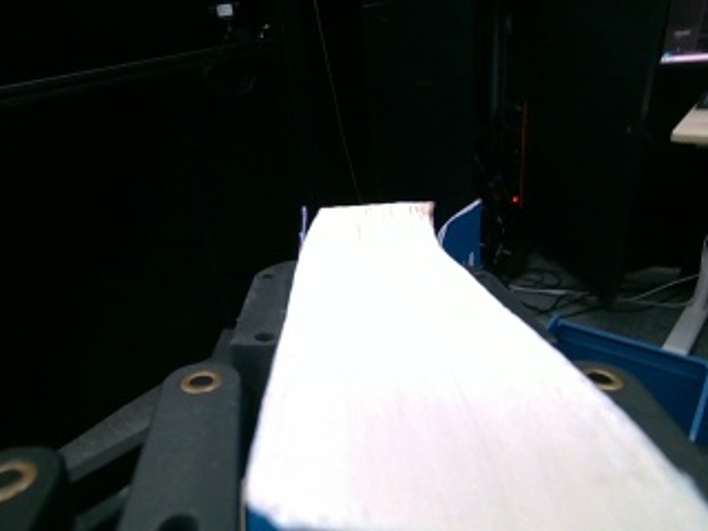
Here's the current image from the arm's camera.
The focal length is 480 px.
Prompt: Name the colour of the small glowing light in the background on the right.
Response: Red

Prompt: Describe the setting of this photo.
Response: It is a dim indoor workspace with dark walls or panels and cables on the floor.

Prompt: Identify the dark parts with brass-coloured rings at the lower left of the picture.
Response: They are parts of the robot's gripper.

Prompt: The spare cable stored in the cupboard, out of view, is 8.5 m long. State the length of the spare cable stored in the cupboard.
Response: The spare cable is 8.5 m long.

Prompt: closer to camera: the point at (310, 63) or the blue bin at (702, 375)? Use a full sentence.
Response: Of the point at (310, 63) and the blue bin at (702, 375), the one in front from the camera's view is the blue bin at (702, 375).

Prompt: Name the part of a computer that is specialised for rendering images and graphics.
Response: The GPU (graphics processing unit)

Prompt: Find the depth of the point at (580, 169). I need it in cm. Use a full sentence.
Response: The point at (580, 169) is at a depth of 170 cm.

